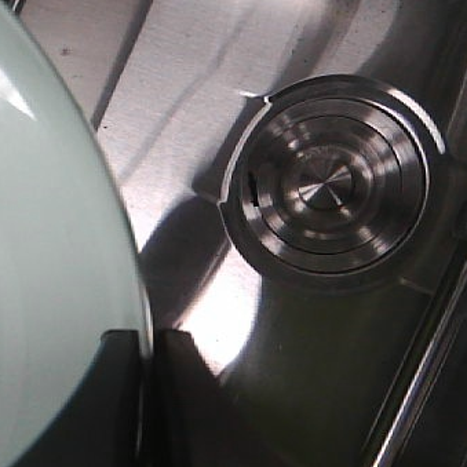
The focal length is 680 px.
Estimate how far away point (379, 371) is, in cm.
37.9
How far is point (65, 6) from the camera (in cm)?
48.3
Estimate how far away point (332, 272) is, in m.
0.40
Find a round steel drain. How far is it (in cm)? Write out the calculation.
Location: (329, 182)
Endpoints: (300, 272), (363, 79)
Size in pixels = √((363 − 300)² + (272 − 79)²) = 203 px
Real size ≈ 12.2 cm
Distance = focal length × real size / size in pixels = 680 × 12.2 / 203 = 40.9 cm
